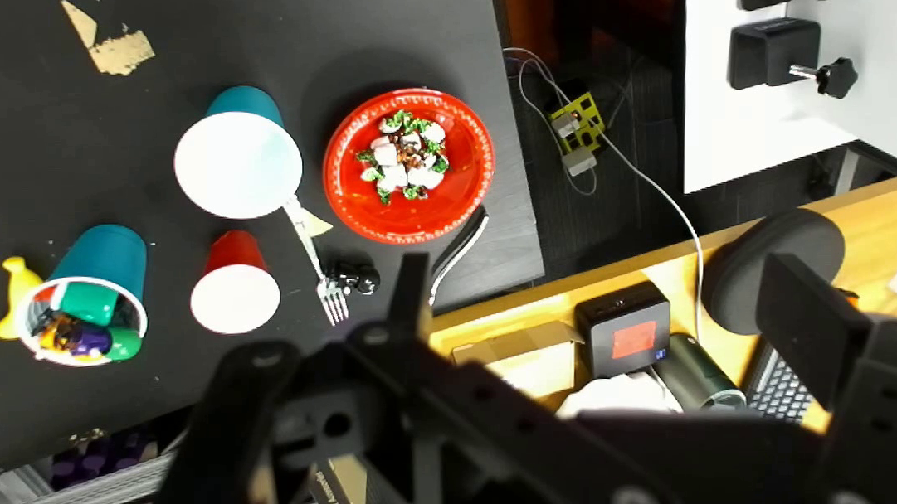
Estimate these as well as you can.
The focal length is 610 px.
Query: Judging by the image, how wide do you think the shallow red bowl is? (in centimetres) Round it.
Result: 18 cm
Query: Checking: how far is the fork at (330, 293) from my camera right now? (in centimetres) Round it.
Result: 75 cm
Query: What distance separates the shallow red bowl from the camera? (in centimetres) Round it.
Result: 69 cm
